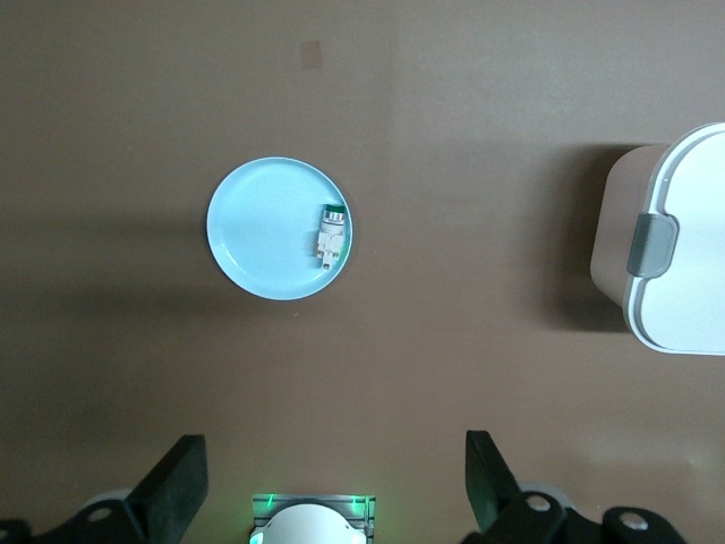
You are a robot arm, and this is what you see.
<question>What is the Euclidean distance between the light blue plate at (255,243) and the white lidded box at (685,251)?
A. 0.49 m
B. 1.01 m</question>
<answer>A. 0.49 m</answer>
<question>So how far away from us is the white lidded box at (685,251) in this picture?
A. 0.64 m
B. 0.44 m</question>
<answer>B. 0.44 m</answer>
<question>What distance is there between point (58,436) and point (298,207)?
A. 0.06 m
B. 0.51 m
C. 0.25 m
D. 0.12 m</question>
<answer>B. 0.51 m</answer>
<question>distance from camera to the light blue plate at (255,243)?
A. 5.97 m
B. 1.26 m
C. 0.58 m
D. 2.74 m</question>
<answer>C. 0.58 m</answer>
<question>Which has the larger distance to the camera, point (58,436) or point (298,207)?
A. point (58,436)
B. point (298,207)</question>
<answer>A. point (58,436)</answer>
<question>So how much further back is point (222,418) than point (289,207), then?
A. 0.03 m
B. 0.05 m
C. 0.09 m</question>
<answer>C. 0.09 m</answer>
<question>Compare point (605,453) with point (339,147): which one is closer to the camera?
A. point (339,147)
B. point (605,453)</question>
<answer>A. point (339,147)</answer>
